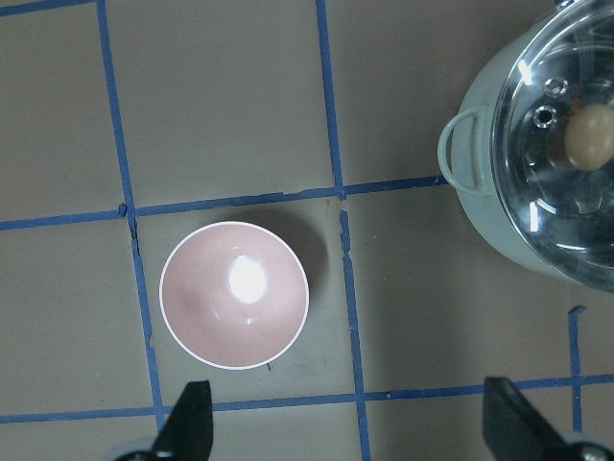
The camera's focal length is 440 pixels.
In the tool frame, the lid at (553,122) is offset from the fingertips by 214 millimetres to the right, 132 millimetres up and 267 millimetres forward.
The bowl at (235,290) sits 355 millimetres from the gripper's fingertips.
For the fingertips to be even with the tan egg at (589,132), the arm must advance 242 millimetres.
To point right at the tan egg at (589,132), I need to shift 234 millimetres to the right and 121 millimetres up.
